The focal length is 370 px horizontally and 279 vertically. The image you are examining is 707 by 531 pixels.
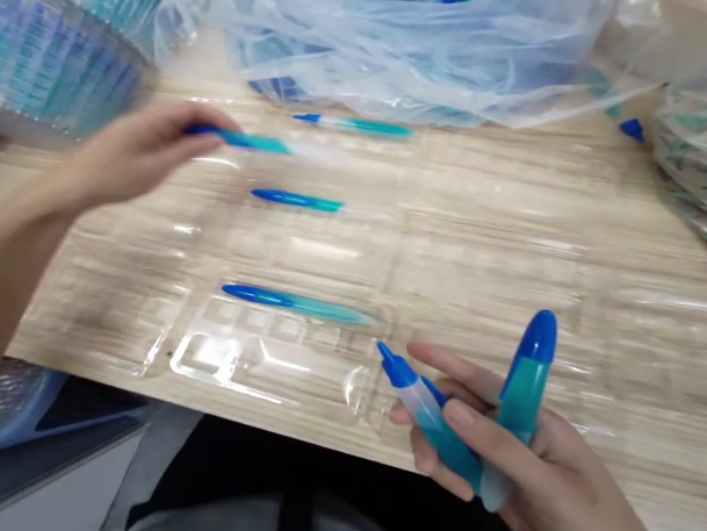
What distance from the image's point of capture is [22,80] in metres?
0.25

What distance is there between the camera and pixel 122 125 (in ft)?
0.59

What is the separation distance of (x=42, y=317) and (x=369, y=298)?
27.9 cm

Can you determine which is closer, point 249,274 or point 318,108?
point 249,274

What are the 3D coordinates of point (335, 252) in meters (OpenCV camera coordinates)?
(-0.017, -0.015, 0.323)

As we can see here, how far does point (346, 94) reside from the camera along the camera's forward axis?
28.5cm

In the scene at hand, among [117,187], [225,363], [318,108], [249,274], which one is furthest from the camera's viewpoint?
[318,108]

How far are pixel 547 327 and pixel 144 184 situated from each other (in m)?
0.24

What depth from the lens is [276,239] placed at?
12.70 inches

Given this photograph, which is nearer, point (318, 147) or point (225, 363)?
point (225, 363)

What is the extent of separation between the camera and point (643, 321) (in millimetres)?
319

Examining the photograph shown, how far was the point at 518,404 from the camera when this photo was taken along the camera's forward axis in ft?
0.67

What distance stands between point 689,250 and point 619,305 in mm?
89

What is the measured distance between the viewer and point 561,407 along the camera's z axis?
30.1cm

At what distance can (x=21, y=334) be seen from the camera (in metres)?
0.29

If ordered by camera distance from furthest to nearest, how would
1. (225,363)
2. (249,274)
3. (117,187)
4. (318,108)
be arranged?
(318,108), (249,274), (225,363), (117,187)

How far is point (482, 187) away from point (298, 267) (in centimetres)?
18.6

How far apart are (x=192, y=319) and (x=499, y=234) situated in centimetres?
26.9

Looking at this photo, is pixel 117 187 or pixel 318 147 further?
pixel 318 147

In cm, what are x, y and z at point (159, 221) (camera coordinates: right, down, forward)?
(-18.6, -5.5, 33.0)

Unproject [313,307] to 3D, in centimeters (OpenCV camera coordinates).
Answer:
(-3.3, 4.4, 30.2)

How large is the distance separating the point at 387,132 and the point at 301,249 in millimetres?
172

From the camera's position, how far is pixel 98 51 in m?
0.29
